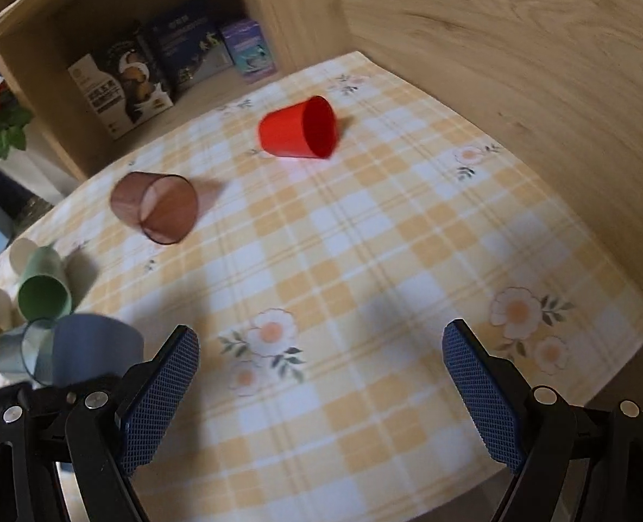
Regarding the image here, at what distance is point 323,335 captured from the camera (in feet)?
0.738

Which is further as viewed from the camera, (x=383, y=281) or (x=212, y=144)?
(x=212, y=144)

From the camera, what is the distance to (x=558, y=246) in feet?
0.686

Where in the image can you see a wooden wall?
[567, 17]

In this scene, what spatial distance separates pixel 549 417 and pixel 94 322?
0.750ft

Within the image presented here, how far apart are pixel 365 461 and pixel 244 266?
0.182 m

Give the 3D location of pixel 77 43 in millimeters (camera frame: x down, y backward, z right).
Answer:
(-520, -523, -598)

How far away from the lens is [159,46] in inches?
22.95

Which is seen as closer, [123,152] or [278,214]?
[278,214]

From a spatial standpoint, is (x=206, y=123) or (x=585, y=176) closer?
(x=585, y=176)

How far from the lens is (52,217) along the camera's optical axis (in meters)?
0.476

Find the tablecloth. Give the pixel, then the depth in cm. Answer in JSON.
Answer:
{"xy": [377, 261], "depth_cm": 24.8}

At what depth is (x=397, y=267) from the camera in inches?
9.45

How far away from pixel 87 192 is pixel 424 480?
2.004 ft

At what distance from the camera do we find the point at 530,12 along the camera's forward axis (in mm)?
156

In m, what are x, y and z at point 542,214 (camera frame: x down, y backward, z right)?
(-0.036, -0.229, 0.181)

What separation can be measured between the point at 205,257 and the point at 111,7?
2.410 ft

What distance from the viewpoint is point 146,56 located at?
21.28 inches

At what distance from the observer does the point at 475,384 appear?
0.286 feet
